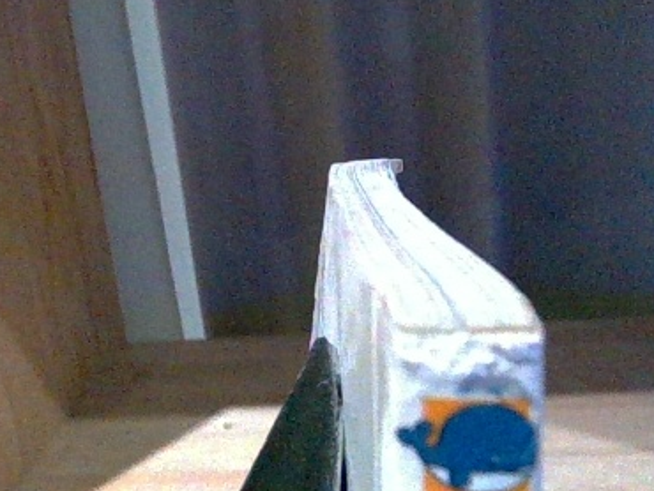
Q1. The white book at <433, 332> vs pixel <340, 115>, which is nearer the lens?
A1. It's the white book at <433, 332>.

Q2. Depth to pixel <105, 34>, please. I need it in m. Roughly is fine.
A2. Looks like 0.63 metres.

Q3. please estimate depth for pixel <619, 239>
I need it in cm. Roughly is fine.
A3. I'd say 69 centimetres.

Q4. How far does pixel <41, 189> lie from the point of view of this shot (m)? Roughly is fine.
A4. About 0.50 metres.

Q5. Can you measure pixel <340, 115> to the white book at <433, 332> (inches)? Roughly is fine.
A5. Around 25 inches, point to point.

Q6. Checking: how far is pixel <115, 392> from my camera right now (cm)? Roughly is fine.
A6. About 58 centimetres from the camera.

